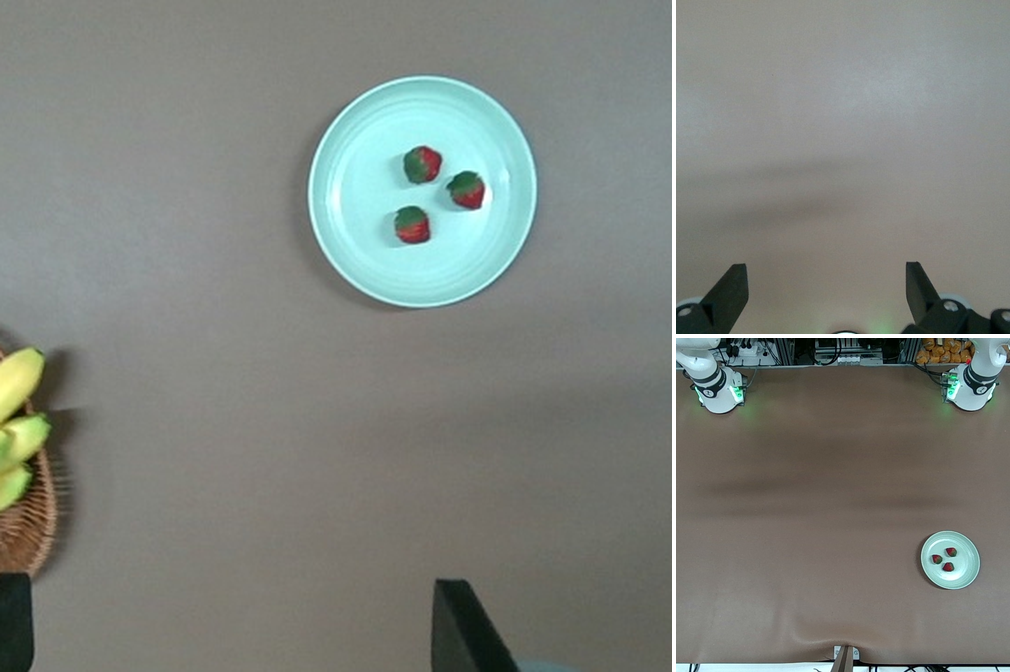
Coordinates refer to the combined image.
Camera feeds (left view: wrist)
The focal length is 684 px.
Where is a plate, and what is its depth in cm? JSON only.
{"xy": [368, 253], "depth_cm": 61.8}
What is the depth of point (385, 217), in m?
0.616
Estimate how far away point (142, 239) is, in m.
0.625
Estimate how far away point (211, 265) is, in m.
0.626
